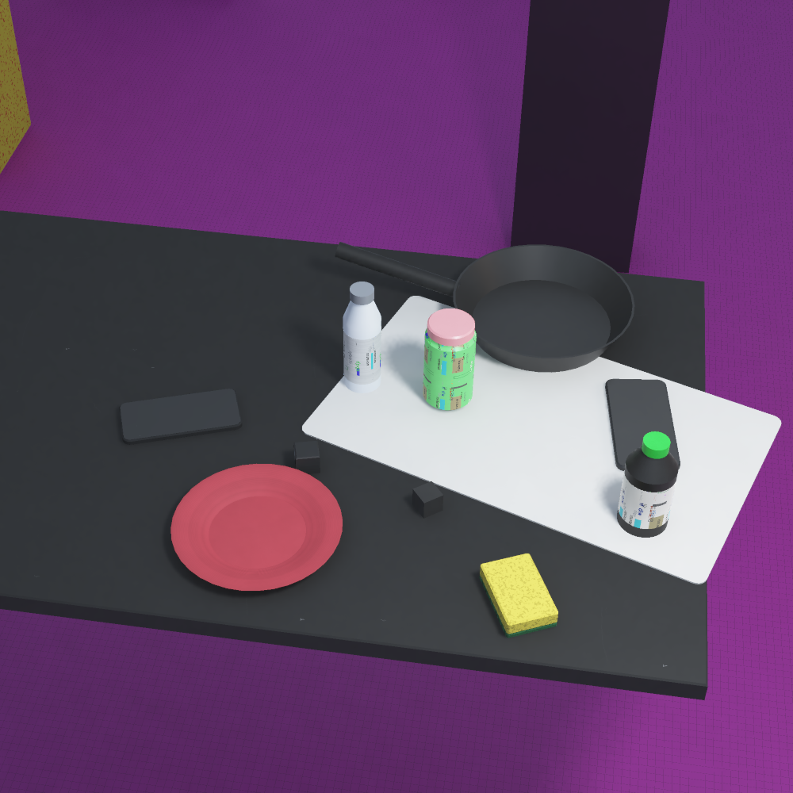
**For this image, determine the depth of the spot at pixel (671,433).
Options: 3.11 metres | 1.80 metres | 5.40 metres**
1.80 metres

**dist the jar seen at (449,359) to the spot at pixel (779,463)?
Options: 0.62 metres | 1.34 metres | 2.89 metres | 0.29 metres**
1.34 metres

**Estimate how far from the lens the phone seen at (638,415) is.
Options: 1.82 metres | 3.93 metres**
1.82 metres

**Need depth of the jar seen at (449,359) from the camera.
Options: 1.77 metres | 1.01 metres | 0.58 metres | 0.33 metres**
1.77 metres

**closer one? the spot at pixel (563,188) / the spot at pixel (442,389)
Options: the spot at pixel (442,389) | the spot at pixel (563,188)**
the spot at pixel (442,389)

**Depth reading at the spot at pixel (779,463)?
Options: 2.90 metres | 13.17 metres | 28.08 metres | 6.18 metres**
2.90 metres

